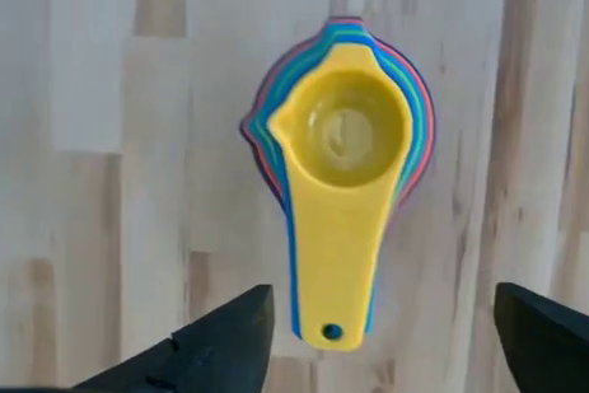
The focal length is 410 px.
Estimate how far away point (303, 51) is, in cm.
17.6
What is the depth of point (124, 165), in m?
0.252
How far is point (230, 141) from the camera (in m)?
0.247
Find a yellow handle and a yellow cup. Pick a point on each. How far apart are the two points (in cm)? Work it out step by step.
Yellow handle: at (332, 286), depth ≈ 18.5 cm
Yellow cup: at (341, 127), depth ≈ 18.0 cm
Difference in the image plane ≈ 7.0 cm
Depth difference = 18.5 - 18.0 = 0.5 cm
Total distance = √(difference in the image plane² + depth difference²) = √(7.0² + 0.5²) = 7.0 cm
